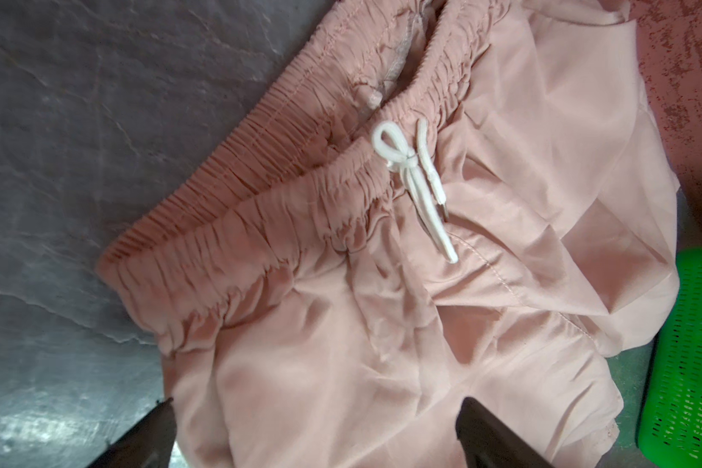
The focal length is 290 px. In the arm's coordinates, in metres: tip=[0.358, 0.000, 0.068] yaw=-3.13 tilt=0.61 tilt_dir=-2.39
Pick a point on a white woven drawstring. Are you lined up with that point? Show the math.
White woven drawstring: pixel (420, 176)
Where the gripper would land if it went straight down: (260, 352)
Error right in the image ≈ 0.083 m
Error up in the image ≈ 0.086 m
Image right, in the arm's axes = (cos(yaw), sin(yaw)) = (cos(-3.13), sin(-3.13)) = (-1.000, -0.012)
Image up, in the arm's axes = (-sin(yaw), cos(yaw)) = (0.012, -1.000)
Move = error right * image right + error up * image up = 0.083 * (-1.000, -0.012) + 0.086 * (0.012, -1.000) = (-0.082, -0.087) m
Target = tip + move = (0.358, 0.000) + (-0.082, -0.087) = (0.276, -0.087) m
Distance to move = sqrt((-0.082)^2 + (-0.087)^2) = 0.120 m
Lined up (within 0.02 m)? 0.120 >= 0.02, so no
